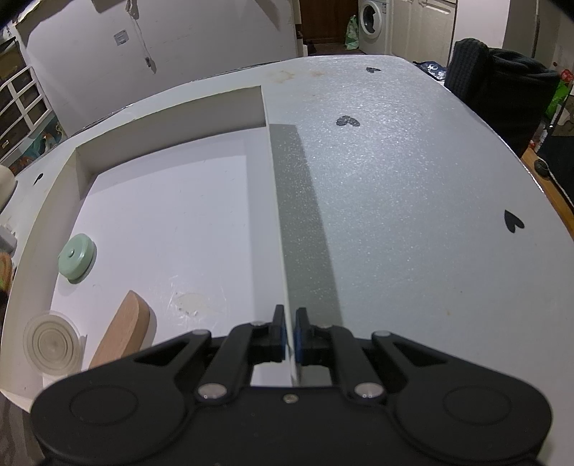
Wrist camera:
Let me know the depth of the mint-green round knob at pixel (77, 256). Measure in cm.
Answer: From the viewpoint of this photo, the mint-green round knob at pixel (77, 256) is 20 centimeters away.
Let me know the depth of point (247, 74). Measure in cm.
Answer: From the viewpoint of this photo, point (247, 74) is 39 centimeters away.
Let me know the depth of the pale wooden block at pixel (121, 331). Measure in cm.
Answer: From the viewpoint of this photo, the pale wooden block at pixel (121, 331) is 15 centimeters away.
Let me know the depth of point (89, 163). Measure in cm.
Answer: From the viewpoint of this photo, point (89, 163) is 28 centimeters away.
Let me know the depth of point (419, 291). Measure in cm.
Answer: From the viewpoint of this photo, point (419, 291) is 17 centimeters away.
Let me know the depth of point (441, 59). Measure in cm.
Answer: From the viewpoint of this photo, point (441, 59) is 126 centimeters away.
